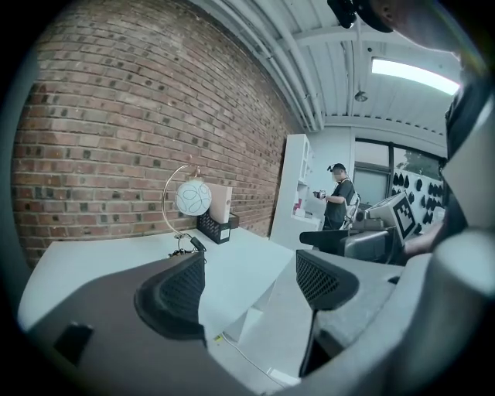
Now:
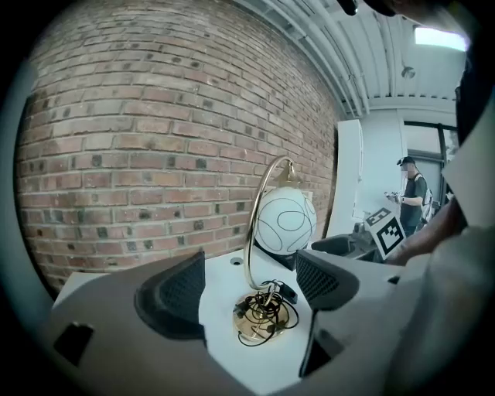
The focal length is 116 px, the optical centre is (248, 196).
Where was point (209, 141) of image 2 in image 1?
[164, 148]
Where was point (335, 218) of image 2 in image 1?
[278, 215]
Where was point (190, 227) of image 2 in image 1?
[146, 207]
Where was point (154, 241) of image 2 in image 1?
[120, 216]
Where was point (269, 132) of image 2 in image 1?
[213, 142]
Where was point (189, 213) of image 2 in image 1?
[146, 197]
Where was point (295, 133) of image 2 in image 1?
[237, 143]
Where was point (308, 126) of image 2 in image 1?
[253, 137]
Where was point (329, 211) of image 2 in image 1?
[274, 209]
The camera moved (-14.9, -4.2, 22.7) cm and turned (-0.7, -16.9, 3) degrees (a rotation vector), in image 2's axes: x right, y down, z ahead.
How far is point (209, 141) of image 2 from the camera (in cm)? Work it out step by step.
In image 1: (164, 148)
Lens distortion: too large to triangulate
Depth by eye ≈ 39.9 cm
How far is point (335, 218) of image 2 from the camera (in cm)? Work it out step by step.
In image 1: (278, 215)
Lens distortion: too large to triangulate
Depth by eye ≈ 117.6 cm
